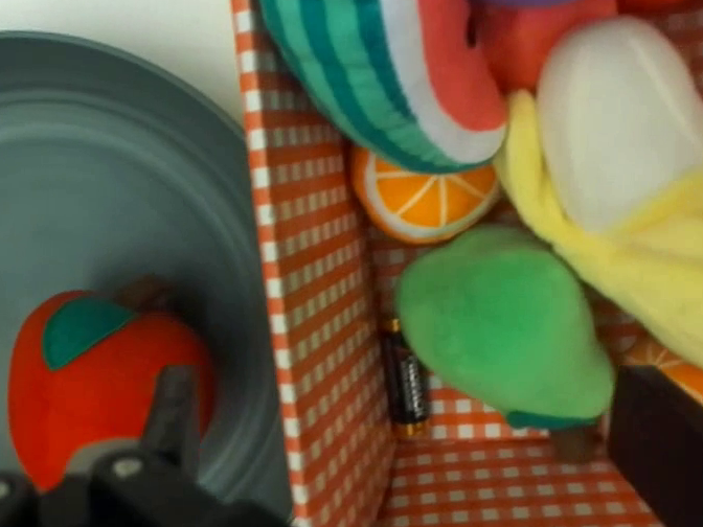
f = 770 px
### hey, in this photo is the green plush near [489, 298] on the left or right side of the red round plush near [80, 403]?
Right

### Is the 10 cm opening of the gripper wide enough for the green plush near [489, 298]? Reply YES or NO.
YES

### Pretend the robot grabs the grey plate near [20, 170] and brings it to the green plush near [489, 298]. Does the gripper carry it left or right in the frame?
Right

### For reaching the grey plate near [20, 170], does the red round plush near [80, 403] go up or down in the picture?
Up

